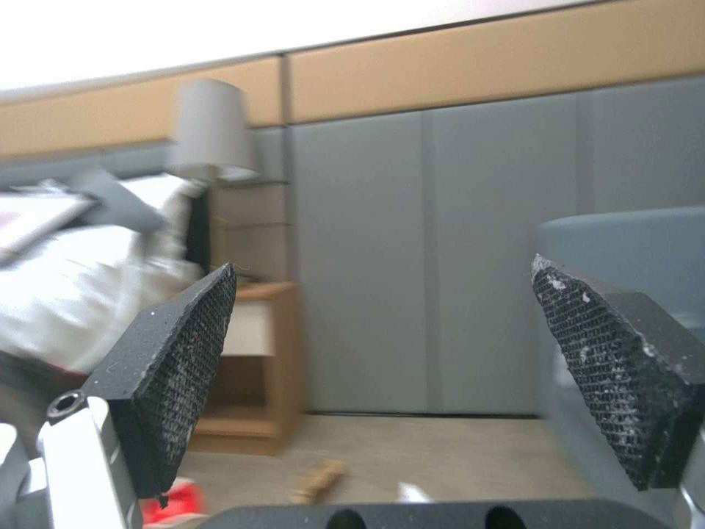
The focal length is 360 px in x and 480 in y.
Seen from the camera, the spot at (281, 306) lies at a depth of 1.29 meters.
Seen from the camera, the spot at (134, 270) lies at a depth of 1.02 meters.
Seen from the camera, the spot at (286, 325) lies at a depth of 1.34 meters.
